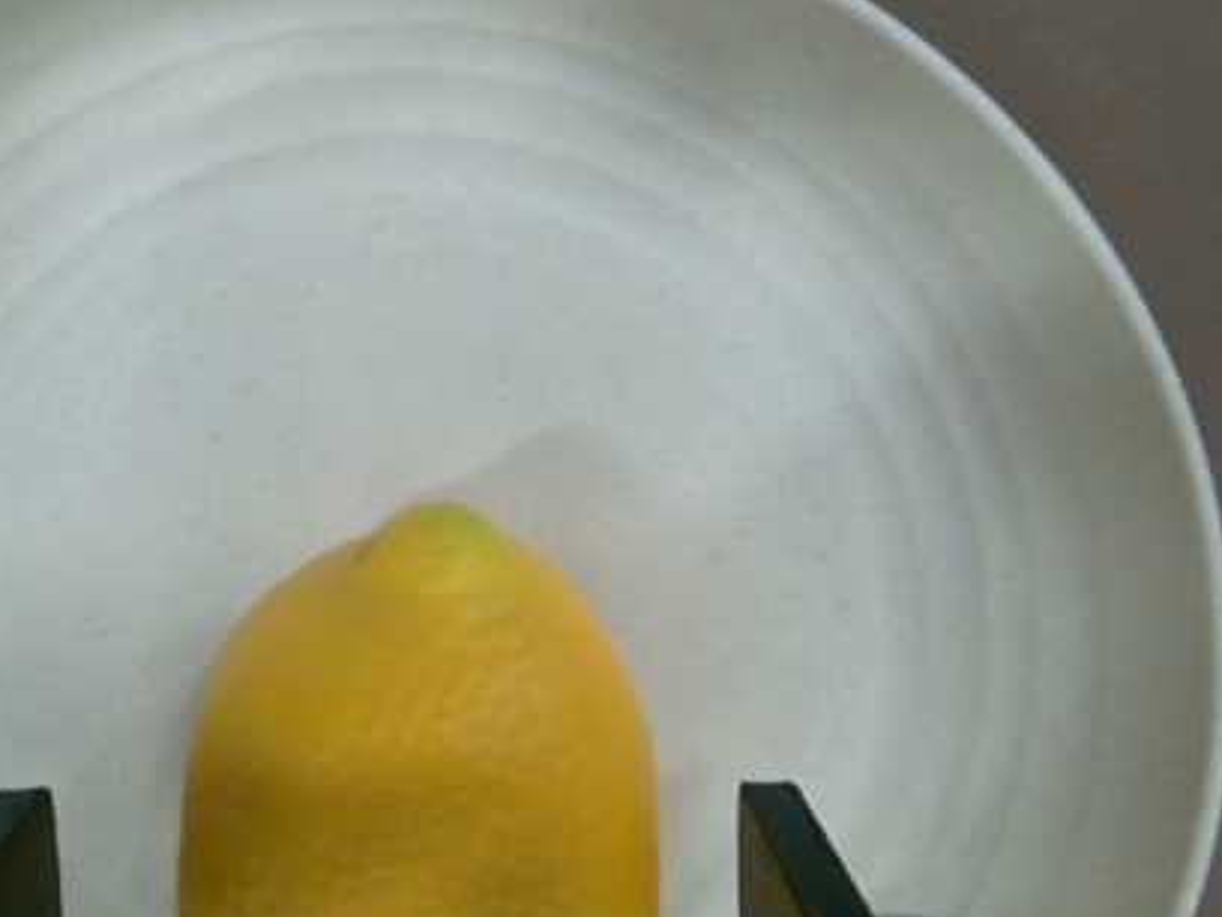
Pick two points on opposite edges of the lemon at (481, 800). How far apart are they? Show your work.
Real size ≈ 6.2 cm
Edge pixels: (184, 800), (654, 800)
Size in the image = 654 - 184 = 470 px
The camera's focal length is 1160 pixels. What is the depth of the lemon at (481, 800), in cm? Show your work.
Depth = focal length · real size / size in the image = 1160 · 6.2 / 470 = 15.3 cm
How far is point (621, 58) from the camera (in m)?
0.16
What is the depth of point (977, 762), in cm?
17.4
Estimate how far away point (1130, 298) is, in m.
0.15
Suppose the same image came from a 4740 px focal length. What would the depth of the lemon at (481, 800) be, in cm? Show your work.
Depth = focal length · real size / size in the image = 4740 · 6.2 / 470 = 62.5 cm
